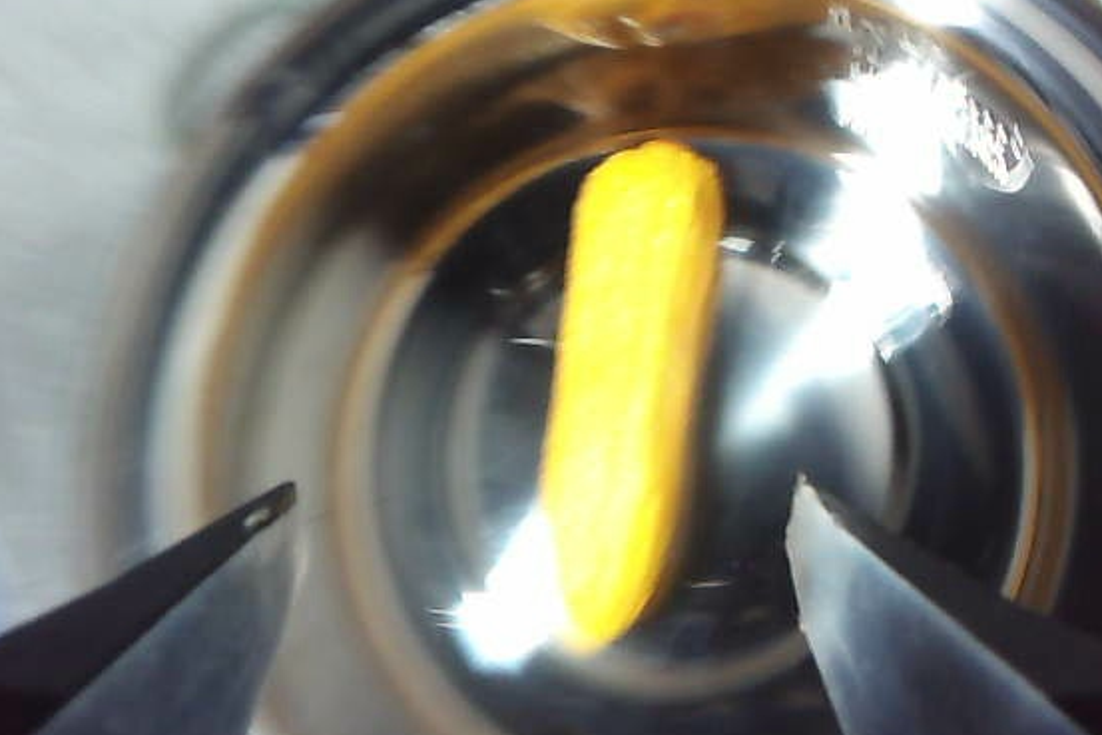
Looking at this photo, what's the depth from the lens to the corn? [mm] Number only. 224
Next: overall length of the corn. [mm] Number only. 131
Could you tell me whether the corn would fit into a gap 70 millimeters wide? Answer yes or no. Yes
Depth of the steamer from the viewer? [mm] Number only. 186
